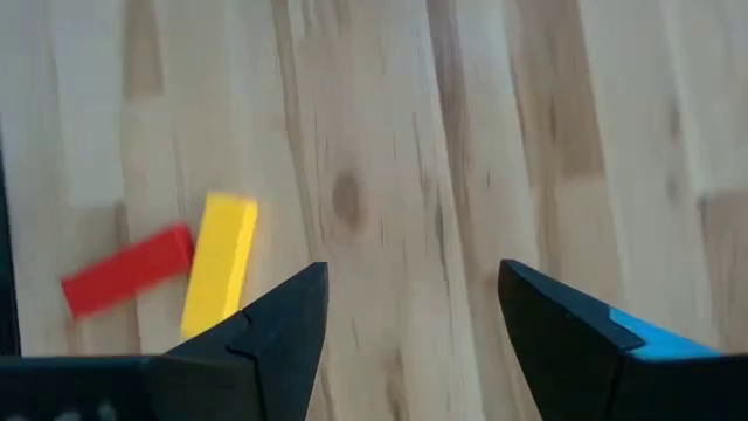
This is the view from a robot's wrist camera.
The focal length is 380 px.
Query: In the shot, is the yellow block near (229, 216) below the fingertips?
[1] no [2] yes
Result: [1] no
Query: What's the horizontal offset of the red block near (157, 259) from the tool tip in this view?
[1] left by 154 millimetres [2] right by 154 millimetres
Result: [1] left by 154 millimetres
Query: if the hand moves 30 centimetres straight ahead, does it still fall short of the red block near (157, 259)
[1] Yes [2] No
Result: [2] No
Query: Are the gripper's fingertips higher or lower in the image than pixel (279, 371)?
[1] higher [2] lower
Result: [1] higher
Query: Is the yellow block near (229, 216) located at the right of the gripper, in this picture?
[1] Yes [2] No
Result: [2] No
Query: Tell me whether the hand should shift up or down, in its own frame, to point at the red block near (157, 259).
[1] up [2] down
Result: [2] down
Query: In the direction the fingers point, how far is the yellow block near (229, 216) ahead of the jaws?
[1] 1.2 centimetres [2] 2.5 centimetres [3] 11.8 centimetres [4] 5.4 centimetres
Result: [3] 11.8 centimetres
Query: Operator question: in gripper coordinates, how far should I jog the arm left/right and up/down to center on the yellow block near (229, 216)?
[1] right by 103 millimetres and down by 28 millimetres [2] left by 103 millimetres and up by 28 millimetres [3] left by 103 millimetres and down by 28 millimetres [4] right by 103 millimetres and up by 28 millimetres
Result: [3] left by 103 millimetres and down by 28 millimetres
